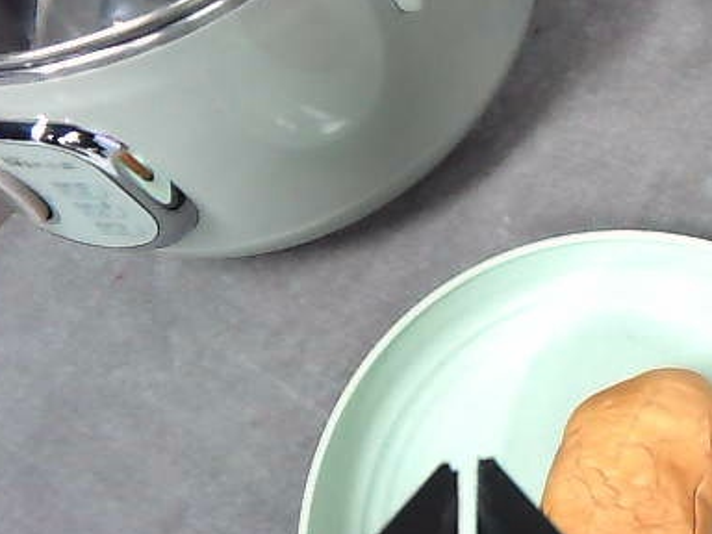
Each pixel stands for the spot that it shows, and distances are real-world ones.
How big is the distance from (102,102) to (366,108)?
78mm

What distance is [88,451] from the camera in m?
0.35

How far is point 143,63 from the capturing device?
0.24 meters

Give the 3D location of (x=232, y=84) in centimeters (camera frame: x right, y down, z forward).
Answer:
(-3.5, -5.2, 24.8)

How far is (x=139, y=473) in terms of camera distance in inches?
13.22

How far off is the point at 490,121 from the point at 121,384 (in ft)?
0.61

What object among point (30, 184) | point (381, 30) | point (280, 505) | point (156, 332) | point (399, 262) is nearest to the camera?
point (381, 30)

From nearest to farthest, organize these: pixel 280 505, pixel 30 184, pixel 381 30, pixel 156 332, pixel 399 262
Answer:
1. pixel 381 30
2. pixel 30 184
3. pixel 280 505
4. pixel 399 262
5. pixel 156 332

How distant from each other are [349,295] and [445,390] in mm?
61

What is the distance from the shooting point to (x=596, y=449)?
22.4cm

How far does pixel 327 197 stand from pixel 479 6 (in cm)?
8.3

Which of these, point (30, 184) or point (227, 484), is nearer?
point (30, 184)

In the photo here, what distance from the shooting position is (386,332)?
324 mm

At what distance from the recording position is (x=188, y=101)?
0.822 ft

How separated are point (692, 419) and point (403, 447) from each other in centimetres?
10.9

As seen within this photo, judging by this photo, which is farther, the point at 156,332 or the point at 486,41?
the point at 156,332

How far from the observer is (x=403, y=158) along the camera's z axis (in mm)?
301

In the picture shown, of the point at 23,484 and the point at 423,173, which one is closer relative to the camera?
the point at 423,173

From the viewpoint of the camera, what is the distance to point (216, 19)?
0.23 metres

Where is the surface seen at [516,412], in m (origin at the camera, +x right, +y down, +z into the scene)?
(0.056, 0.051, 0.289)

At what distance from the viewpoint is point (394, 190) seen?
316mm

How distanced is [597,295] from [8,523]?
245mm

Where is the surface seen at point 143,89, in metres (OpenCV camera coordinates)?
(-0.058, -0.049, 0.246)
